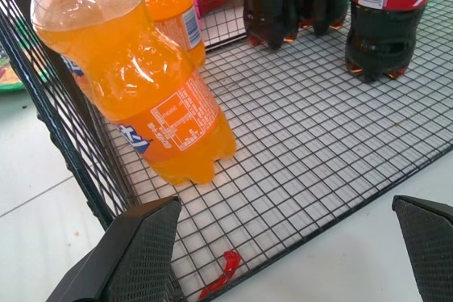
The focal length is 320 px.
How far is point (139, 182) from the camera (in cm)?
24.0
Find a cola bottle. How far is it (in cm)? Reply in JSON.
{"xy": [271, 1], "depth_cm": 30.4}
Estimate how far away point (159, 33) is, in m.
0.175
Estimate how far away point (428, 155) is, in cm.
22.9
